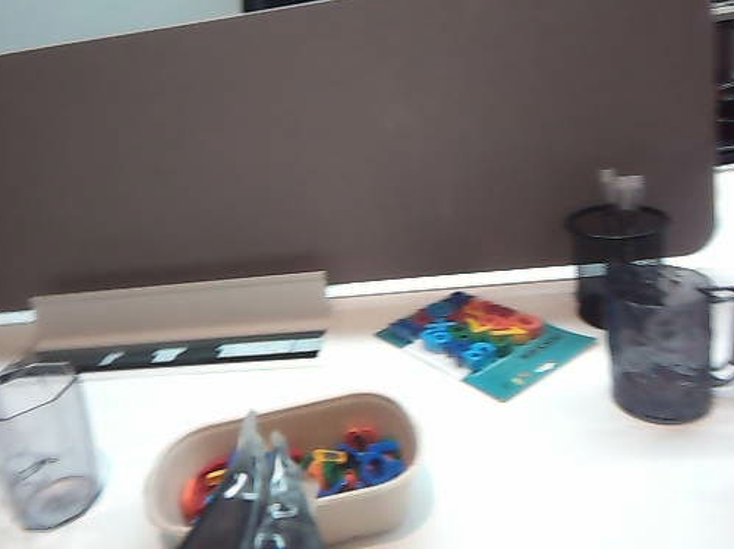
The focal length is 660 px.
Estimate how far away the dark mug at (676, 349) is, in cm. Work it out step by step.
Real size ≈ 11.4 cm
Opposite edges: (676, 268), (676, 422)
Size in the image = 422 − 268 = 154 px
Depth = focal length × real size / size in the image = 660 × 11.4 / 154 = 48.9 cm
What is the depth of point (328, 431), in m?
0.51
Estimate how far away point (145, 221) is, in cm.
79.8
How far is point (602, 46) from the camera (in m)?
0.66
